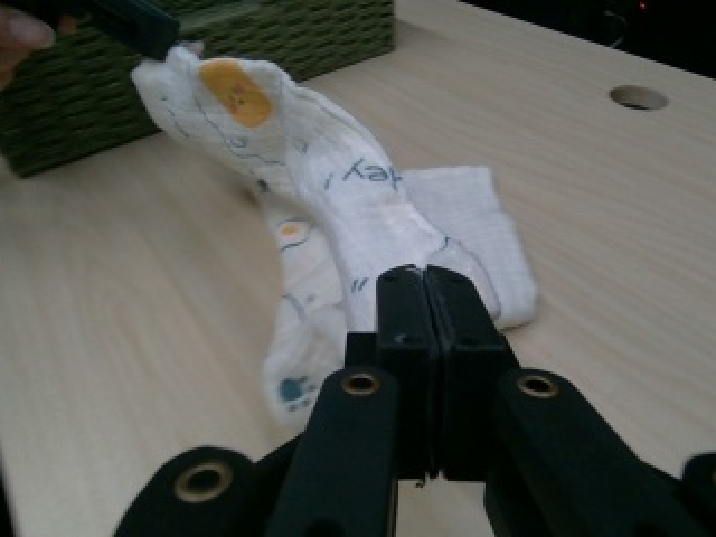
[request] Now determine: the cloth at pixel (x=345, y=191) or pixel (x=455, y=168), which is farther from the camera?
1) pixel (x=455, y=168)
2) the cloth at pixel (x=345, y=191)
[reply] 1
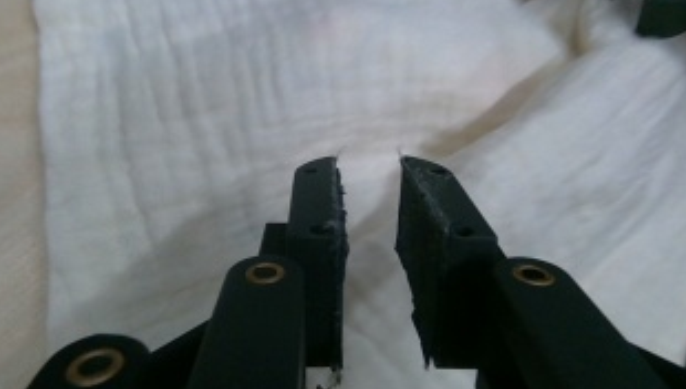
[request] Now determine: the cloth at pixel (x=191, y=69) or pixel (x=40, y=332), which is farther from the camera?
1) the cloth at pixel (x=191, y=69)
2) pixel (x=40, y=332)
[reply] 1
